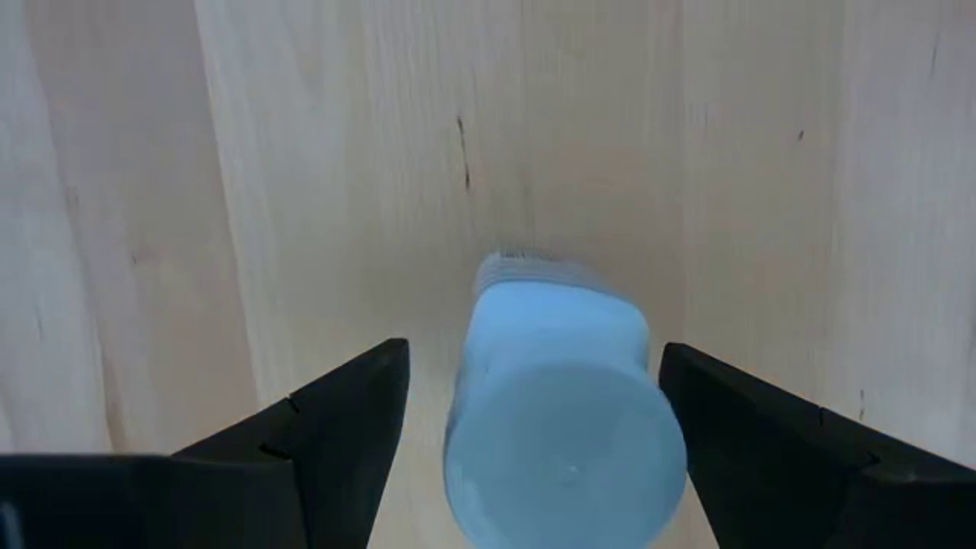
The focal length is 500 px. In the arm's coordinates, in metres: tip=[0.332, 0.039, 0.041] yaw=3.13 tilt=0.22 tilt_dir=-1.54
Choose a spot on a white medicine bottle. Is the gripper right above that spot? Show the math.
White medicine bottle: pixel (563, 410)
Where the gripper would land: (538, 365)
Gap right in the picture ≈ 0.001 m
Gap up in the picture ≈ 0.004 m
Picture right, in the arm's axes = (cos(yaw), sin(yaw)) = (cos(3.13), sin(3.13)) = (-1.000, 0.012)
Picture up, in the arm's axes = (-sin(yaw), cos(yaw)) = (-0.012, -1.000)
Move = gap right · picture right + gap up · picture up = 0.001 · (-1.000, 0.012) + 0.004 · (-0.012, -1.000) = (-0.001, -0.004) m
New position = tip + move = (0.332, 0.039) + (-0.001, -0.004) = (0.331, 0.035) m
Distance to move = √((-0.001)² + (-0.004)²) = 0.004 m
Lined up (within 0.02 m)? 0.004 < 0.02, so yes
